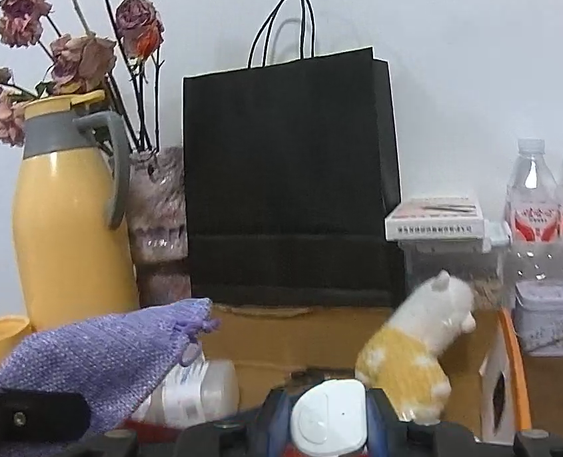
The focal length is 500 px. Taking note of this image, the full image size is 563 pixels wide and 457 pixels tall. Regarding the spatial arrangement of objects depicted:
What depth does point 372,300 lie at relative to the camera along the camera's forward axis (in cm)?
54.1

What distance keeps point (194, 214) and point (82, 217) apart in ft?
0.512

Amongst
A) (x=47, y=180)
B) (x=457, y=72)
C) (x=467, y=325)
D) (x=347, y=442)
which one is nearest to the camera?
(x=347, y=442)

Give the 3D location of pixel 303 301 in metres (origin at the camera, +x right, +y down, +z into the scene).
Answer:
(0.025, 0.085, 0.578)

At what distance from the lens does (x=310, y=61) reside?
54.0cm

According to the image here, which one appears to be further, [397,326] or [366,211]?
[366,211]

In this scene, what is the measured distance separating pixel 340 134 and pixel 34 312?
394 millimetres

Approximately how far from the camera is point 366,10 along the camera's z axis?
607 mm

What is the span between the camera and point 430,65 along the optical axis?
590mm

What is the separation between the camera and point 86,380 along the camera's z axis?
190 mm

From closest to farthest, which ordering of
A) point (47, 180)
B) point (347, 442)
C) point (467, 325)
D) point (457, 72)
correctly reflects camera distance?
point (347, 442)
point (467, 325)
point (47, 180)
point (457, 72)

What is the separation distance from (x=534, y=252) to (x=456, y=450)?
523mm

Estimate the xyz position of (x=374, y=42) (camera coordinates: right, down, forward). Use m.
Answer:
(0.116, -0.245, 0.612)

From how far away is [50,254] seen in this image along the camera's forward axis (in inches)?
19.60

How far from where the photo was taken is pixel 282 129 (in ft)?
1.854

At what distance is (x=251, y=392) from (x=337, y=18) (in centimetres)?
47.9

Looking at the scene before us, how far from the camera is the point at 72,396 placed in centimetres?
18.2

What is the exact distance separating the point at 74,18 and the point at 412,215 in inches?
26.28

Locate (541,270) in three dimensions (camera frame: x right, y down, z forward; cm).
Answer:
(30.4, 4.5, 52.7)

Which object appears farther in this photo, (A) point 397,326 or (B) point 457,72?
(B) point 457,72

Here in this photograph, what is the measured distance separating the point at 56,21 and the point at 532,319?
0.867m

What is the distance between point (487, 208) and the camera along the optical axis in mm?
592

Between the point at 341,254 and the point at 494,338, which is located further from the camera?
the point at 341,254
